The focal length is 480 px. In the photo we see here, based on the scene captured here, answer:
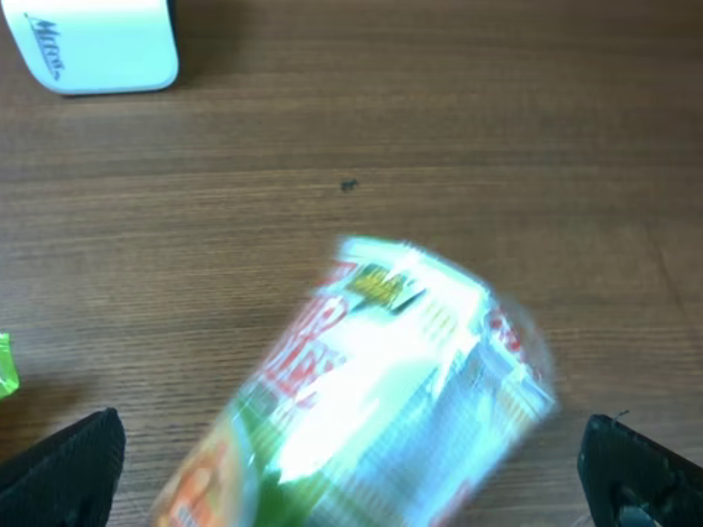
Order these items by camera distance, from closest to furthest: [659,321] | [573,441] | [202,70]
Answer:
[573,441]
[659,321]
[202,70]

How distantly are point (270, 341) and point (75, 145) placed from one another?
0.576ft

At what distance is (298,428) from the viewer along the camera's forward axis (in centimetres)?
13.1

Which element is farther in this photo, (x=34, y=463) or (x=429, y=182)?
(x=429, y=182)

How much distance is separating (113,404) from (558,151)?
0.292 metres

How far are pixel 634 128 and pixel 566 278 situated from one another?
0.149 m

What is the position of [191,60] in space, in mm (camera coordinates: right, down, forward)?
(-113, -143, 332)

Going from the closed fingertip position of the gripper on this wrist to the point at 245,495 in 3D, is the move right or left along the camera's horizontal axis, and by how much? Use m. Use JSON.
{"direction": "left", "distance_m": 0.028}

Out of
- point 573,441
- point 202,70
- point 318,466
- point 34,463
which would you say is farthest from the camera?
point 202,70

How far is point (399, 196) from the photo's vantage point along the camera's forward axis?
27.7 cm

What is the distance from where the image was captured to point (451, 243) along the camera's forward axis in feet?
0.858

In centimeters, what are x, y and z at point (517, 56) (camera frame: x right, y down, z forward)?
(12.7, -15.9, 36.1)

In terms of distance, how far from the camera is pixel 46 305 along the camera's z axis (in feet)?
0.740

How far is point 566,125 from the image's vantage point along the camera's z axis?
32.2cm

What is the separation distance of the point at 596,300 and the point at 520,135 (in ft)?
0.407

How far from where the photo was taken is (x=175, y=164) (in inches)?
10.97

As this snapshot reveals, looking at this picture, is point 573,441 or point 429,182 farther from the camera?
point 429,182

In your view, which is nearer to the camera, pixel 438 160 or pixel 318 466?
pixel 318 466

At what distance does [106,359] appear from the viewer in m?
0.214

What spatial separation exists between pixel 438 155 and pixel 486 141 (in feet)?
0.122

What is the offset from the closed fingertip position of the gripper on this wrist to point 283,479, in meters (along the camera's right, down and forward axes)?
(-0.018, 0.023, 0.031)

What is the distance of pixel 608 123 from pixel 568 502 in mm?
252

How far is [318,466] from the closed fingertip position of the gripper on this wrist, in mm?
38

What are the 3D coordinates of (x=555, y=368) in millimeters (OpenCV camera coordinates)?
(98, 50, 226)

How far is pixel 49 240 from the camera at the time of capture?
24.5 cm

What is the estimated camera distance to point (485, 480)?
197mm

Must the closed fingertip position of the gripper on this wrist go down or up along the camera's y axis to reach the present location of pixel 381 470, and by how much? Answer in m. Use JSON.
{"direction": "down", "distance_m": 0.021}
